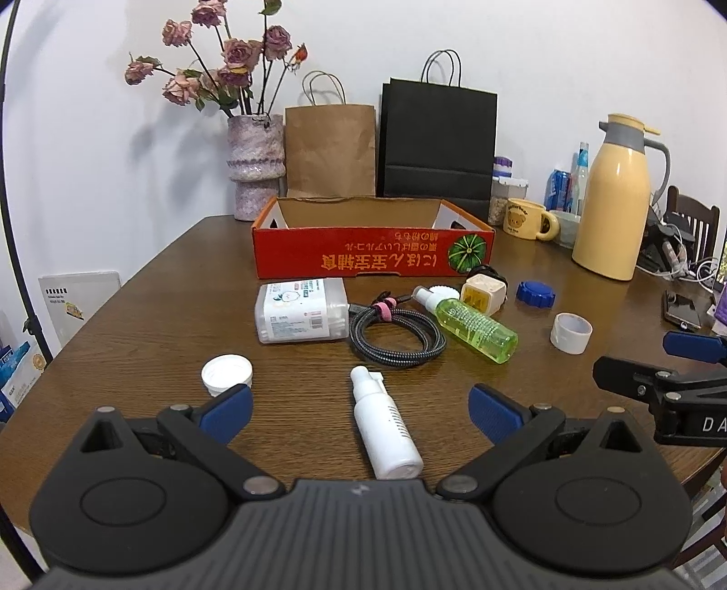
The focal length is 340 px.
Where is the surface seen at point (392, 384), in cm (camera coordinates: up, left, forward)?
(-6.5, -2.5, 26.8)

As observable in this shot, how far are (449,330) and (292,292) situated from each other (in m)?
0.16

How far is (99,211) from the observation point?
2.460ft

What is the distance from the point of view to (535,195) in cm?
85.3

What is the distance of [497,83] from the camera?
0.70m

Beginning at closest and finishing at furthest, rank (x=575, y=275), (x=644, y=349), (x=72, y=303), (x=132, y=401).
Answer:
(x=132, y=401)
(x=644, y=349)
(x=575, y=275)
(x=72, y=303)

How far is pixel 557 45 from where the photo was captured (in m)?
0.63

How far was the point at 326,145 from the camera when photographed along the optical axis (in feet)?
2.30

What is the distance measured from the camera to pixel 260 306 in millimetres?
291

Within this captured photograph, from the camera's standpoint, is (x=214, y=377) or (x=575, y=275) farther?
(x=575, y=275)

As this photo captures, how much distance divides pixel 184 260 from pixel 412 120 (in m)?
0.53

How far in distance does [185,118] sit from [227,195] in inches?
9.62

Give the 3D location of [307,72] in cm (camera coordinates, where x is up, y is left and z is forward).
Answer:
(54.6, 13.0, 66.4)

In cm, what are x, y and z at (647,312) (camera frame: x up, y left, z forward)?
(-1.5, -45.5, 39.9)

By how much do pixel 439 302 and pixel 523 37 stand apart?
851 millimetres

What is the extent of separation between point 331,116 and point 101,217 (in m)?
0.72

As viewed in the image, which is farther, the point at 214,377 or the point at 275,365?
the point at 275,365

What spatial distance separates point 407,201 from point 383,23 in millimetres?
482

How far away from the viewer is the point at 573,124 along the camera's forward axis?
747 mm

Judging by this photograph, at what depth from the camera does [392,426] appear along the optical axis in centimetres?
19.3

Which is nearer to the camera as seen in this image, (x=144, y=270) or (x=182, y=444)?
(x=182, y=444)

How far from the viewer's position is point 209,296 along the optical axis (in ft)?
1.29

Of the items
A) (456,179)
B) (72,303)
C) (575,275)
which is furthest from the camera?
(72,303)
